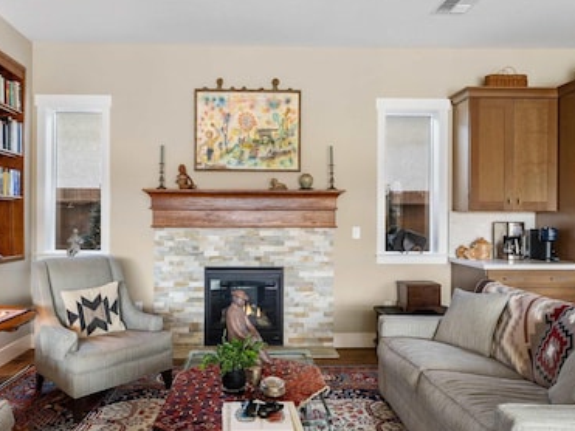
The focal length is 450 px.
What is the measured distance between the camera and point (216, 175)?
14.4ft

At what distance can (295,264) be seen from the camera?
4.41 metres

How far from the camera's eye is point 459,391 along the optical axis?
2.18 meters

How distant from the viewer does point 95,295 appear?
11.0ft

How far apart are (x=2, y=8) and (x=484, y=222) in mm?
4776

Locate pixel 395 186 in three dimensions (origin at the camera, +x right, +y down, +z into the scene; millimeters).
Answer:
(1090, -289, 4642)

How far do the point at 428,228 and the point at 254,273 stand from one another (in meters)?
1.84

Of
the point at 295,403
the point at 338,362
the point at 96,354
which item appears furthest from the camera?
the point at 338,362

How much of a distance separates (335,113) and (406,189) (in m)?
1.06

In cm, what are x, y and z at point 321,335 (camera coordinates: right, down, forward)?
(32, 118, 440)

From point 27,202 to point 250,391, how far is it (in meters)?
3.22

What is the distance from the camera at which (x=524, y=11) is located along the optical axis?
3750 millimetres

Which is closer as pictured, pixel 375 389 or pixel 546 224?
pixel 375 389

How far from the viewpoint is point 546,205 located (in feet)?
14.3

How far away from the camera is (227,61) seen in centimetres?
439

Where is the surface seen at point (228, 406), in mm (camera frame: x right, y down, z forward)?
(-261, 833, 1932)

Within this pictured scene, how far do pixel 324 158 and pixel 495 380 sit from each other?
8.73ft

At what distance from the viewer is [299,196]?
4335 mm

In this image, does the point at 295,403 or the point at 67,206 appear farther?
the point at 67,206

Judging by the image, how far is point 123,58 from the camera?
432 centimetres

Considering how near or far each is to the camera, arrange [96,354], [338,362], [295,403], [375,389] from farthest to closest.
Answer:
1. [338,362]
2. [375,389]
3. [96,354]
4. [295,403]

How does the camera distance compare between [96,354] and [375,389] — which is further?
[375,389]

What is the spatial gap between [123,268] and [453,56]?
3895 mm
